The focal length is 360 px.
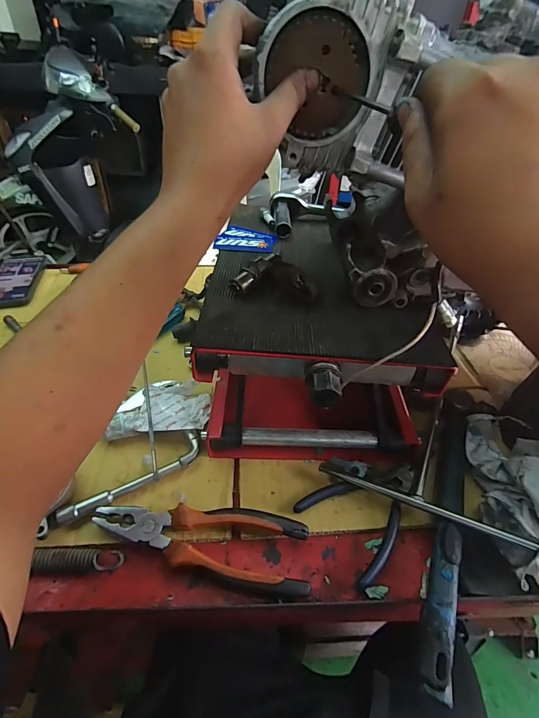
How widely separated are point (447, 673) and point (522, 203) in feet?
1.012

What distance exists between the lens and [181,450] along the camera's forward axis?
1.351 ft

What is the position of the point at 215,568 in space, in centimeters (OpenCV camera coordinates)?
(-4.7, 18.1, 30.8)

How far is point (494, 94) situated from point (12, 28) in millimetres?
2538

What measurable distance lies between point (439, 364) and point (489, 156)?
0.633 ft

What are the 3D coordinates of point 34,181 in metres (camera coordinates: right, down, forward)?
(-1.102, -0.833, 1.668)

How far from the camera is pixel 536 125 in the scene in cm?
14.3

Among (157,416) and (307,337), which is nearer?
(307,337)

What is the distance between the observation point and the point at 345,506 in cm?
36.4

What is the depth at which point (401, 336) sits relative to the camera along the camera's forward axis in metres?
0.325

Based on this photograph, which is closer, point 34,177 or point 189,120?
point 189,120

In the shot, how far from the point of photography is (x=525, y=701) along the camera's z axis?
2.522 feet

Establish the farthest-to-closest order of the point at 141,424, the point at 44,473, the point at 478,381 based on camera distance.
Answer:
the point at 478,381 > the point at 141,424 > the point at 44,473

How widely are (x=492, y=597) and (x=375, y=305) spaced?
0.904 ft

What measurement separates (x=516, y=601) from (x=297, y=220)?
1.614 ft

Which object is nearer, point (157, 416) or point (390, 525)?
point (390, 525)

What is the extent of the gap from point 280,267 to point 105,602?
1.132 feet

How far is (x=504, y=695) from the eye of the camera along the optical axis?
77.2 cm

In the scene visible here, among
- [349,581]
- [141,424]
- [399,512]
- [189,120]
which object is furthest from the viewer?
[141,424]

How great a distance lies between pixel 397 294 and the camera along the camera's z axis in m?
0.353

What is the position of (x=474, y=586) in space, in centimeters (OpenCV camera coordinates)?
(17.6, 19.6, 30.7)

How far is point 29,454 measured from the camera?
0.677 ft

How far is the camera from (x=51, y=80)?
1.487 m
